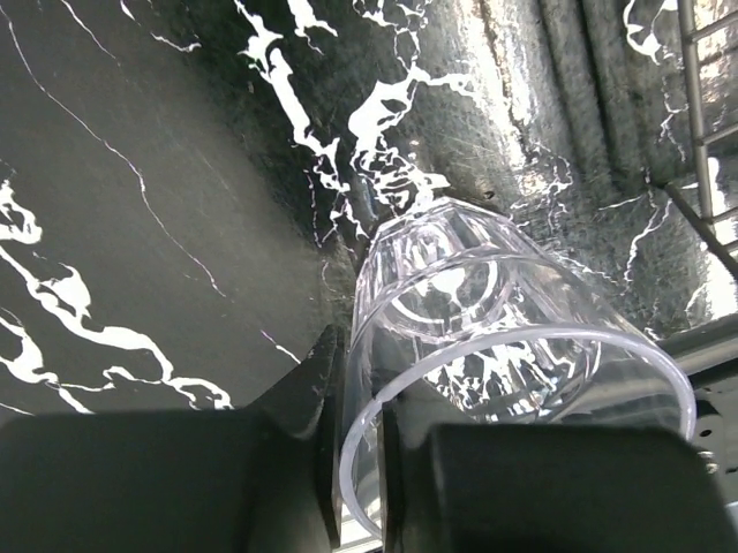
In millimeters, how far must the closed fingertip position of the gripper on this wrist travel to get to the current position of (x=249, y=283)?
57

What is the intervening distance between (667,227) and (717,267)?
3.6 cm

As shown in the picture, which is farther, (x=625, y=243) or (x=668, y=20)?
(x=625, y=243)

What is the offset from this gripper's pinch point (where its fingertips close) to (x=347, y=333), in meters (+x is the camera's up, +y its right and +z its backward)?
(-0.003, -0.008, -0.044)

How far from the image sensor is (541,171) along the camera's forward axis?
0.160 metres

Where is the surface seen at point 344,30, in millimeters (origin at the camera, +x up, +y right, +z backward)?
(74, -8, -133)

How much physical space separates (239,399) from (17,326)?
0.312 feet

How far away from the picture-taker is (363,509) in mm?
111

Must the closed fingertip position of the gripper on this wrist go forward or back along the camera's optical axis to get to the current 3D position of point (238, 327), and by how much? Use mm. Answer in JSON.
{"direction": "forward", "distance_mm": 40}

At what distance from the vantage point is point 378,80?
14.1 cm

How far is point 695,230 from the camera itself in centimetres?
17.7

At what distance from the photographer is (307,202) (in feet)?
0.529

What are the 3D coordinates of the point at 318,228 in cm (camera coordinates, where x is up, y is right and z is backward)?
(1.9, -1.9, -16.7)

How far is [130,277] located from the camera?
0.567 ft

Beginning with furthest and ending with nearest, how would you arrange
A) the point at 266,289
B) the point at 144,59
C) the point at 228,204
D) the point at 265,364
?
the point at 265,364, the point at 266,289, the point at 228,204, the point at 144,59

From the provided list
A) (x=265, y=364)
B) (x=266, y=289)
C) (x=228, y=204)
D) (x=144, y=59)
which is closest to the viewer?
(x=144, y=59)

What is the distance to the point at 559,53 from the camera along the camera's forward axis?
14.0 centimetres

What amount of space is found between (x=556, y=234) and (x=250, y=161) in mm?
118

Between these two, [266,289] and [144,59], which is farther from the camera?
[266,289]

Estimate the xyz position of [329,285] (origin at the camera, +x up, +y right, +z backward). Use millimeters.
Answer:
(-2, -17, -181)

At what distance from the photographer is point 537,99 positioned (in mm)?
147

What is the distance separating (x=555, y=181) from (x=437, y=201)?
0.043 metres

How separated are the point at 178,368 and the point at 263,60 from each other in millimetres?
135

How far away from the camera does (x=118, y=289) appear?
6.91 inches

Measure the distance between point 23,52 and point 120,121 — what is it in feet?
0.096

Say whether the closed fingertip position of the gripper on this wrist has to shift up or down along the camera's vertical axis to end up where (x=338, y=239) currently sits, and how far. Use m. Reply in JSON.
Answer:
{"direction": "up", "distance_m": 0.035}

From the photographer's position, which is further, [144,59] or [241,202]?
[241,202]
